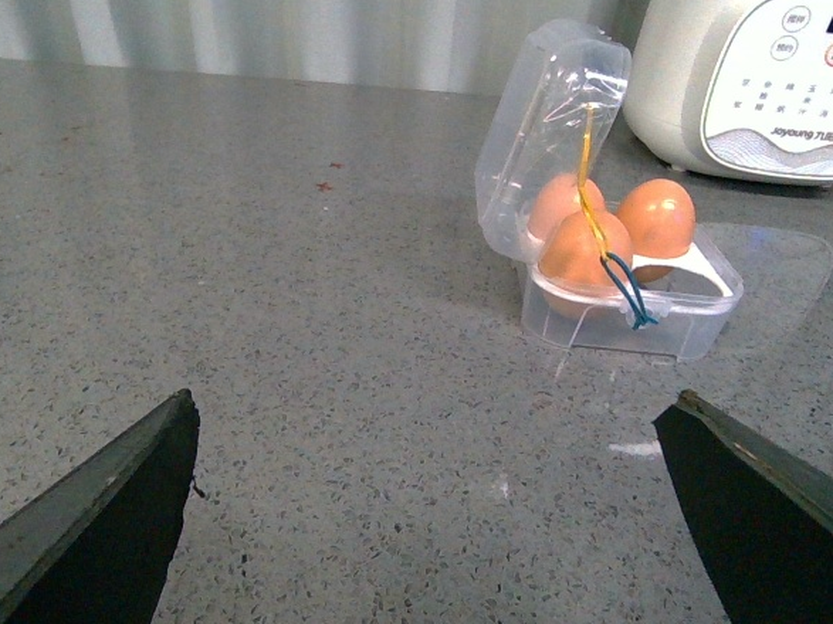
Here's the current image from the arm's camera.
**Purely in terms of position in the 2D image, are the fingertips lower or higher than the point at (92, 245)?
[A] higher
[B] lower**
[B] lower

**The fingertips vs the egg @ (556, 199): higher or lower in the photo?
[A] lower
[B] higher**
[A] lower

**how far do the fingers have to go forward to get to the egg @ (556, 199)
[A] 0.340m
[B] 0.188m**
[B] 0.188m

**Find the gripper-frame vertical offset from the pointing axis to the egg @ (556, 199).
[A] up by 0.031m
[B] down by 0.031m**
[B] down by 0.031m

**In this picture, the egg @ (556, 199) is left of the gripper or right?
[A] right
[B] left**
[A] right

